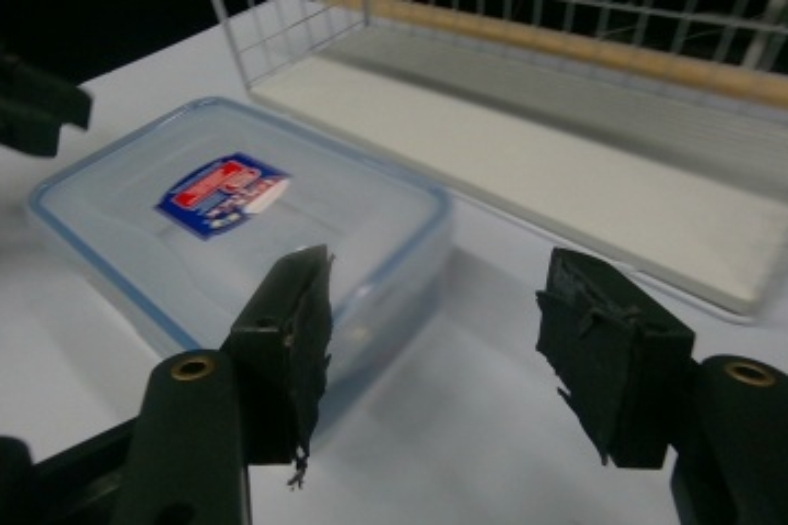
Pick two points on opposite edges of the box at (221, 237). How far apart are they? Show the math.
Real size ~ 20.4 cm
Edges: (53, 178), (430, 311)
Size in the image = sqrt((430 - 53)**2 + (311 - 178)**2) = 400 px
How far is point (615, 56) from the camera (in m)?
0.393
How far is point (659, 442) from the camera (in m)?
0.078
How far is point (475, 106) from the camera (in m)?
0.358
